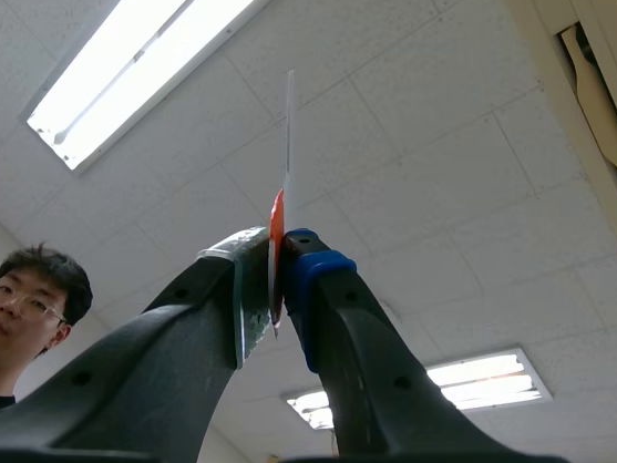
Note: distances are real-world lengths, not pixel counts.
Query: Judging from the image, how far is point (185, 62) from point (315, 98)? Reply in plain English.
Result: Around 1.3 feet, point to point.
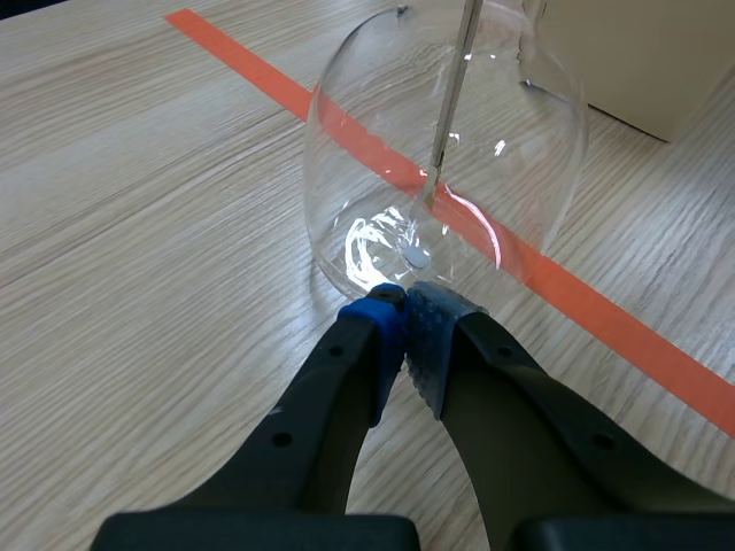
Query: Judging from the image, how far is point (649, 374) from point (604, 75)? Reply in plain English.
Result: Around 0.6 feet, point to point.
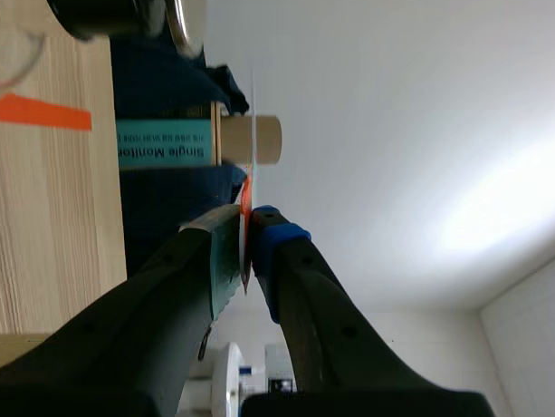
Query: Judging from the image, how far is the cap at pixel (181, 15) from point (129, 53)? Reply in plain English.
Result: Around 1.3 feet, point to point.
